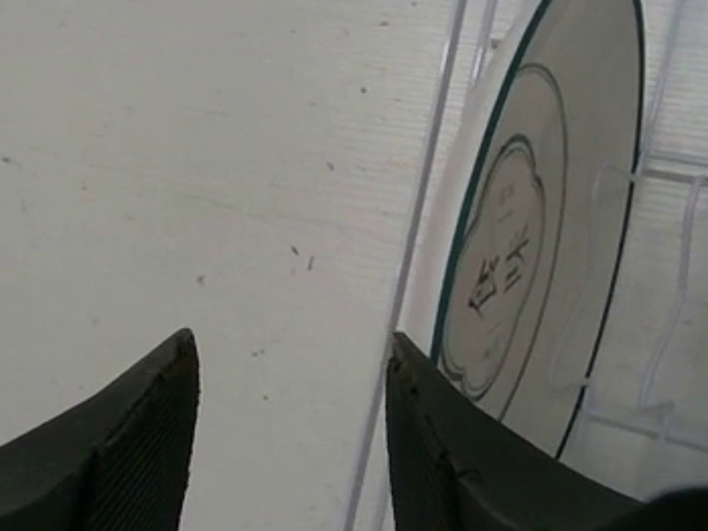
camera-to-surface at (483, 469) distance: 3.4 in
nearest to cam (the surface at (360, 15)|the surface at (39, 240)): The surface at (360, 15)
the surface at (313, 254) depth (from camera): 15.6 in
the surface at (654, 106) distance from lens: 13.6 in
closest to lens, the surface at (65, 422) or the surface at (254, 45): The surface at (65, 422)
